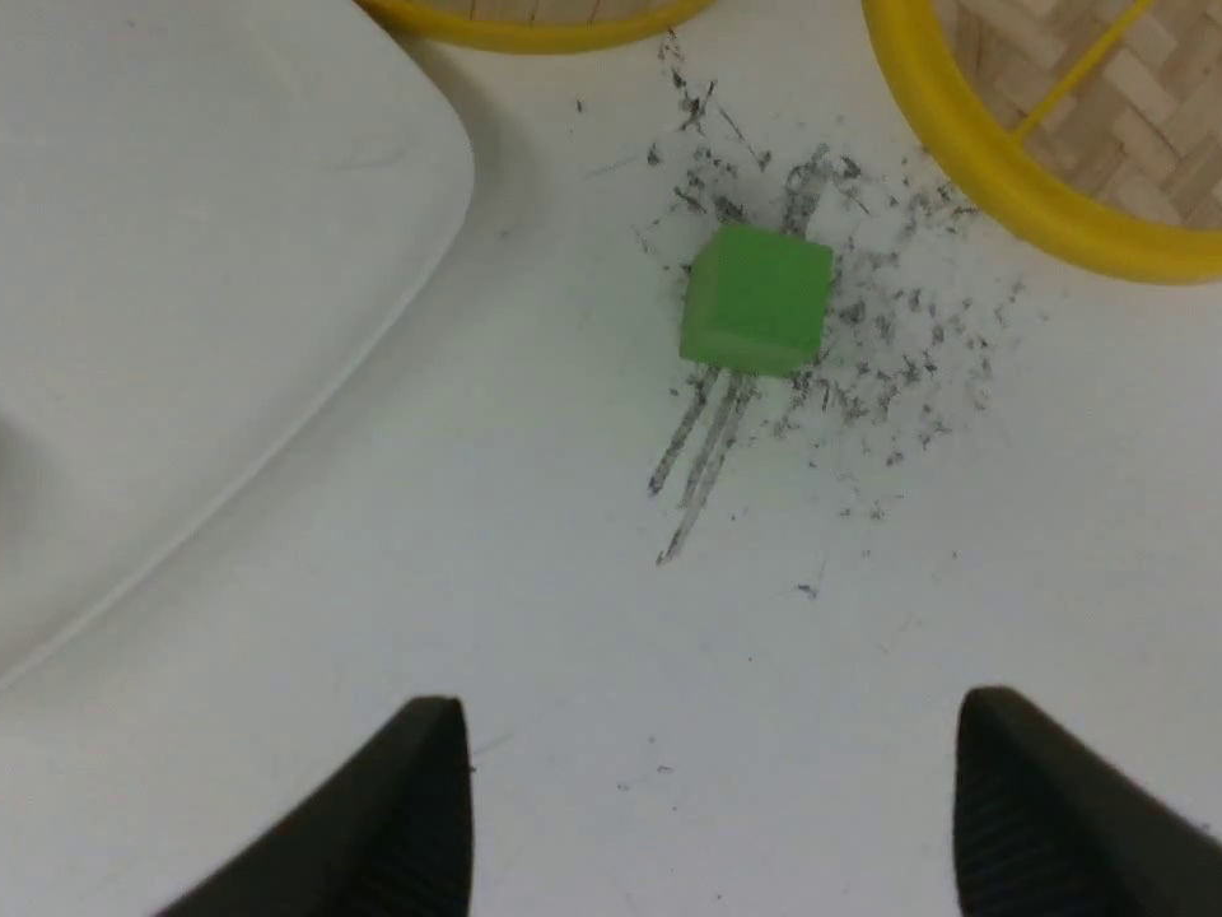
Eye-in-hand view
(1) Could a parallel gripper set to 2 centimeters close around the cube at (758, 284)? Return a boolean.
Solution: False
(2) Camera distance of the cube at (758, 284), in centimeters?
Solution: Around 33.9 centimeters.
